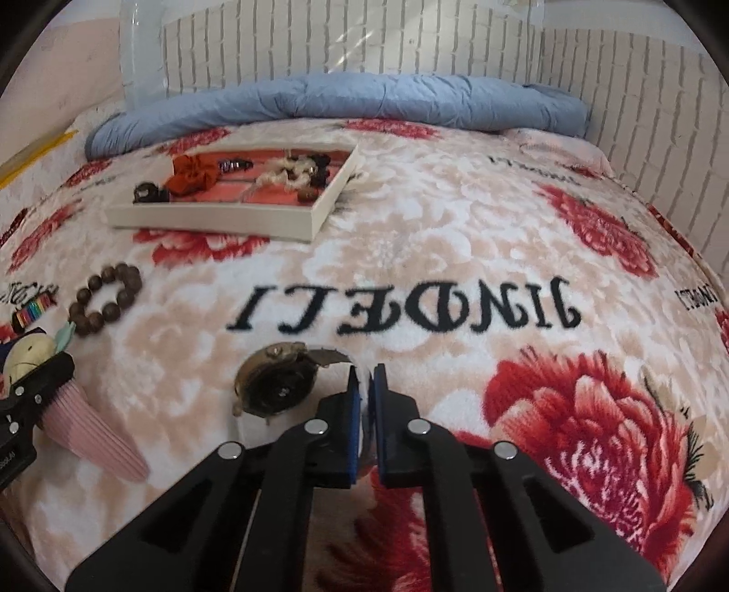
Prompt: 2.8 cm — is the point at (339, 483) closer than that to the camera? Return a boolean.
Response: false

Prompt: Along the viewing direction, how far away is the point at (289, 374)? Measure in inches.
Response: 4.7 in

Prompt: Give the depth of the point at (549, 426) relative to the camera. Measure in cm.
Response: 12.5 cm

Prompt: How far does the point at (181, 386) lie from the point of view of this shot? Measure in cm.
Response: 13.6 cm

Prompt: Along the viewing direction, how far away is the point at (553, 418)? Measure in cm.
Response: 12.9 cm

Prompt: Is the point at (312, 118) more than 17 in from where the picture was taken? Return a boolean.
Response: true

